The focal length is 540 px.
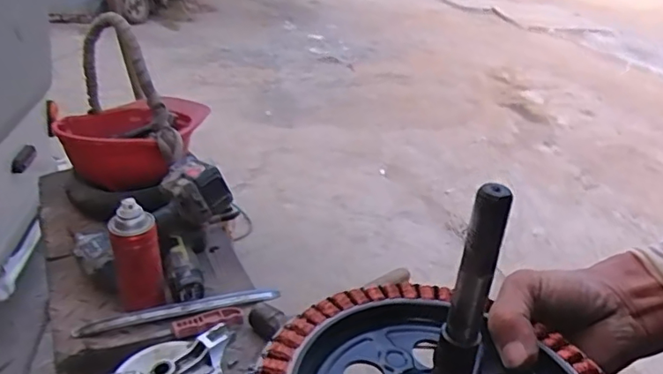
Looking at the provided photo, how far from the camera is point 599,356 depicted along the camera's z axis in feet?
1.10

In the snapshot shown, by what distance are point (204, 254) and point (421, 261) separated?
4.804 feet

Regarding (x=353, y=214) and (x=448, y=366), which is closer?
(x=448, y=366)

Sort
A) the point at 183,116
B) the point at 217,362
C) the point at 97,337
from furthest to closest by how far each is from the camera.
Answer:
the point at 183,116 → the point at 97,337 → the point at 217,362

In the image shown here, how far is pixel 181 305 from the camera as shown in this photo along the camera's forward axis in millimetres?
781

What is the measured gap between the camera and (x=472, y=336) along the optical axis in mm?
255

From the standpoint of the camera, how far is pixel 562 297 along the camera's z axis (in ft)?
1.12

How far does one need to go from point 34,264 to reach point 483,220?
6.701 ft

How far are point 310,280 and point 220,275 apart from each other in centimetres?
130.6

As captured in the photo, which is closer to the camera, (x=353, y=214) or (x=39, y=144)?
(x=39, y=144)

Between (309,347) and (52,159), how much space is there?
2223mm

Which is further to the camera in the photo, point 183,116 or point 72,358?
point 183,116

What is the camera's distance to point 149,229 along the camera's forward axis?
72.4 centimetres

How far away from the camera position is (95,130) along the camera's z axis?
104.8 cm

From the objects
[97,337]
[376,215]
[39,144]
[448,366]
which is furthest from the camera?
[376,215]

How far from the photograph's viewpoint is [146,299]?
2.556 feet

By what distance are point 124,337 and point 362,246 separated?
172.7 centimetres

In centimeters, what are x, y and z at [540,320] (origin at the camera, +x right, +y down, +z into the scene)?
(13.2, 8.4, 34.2)

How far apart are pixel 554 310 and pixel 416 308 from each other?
3.38 inches

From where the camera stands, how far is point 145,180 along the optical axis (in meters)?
1.03

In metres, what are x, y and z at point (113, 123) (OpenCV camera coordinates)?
(-0.439, -0.128, 1.090)

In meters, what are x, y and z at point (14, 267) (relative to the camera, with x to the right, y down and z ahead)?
(-1.030, 0.262, 1.762)

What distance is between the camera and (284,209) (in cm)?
273.8
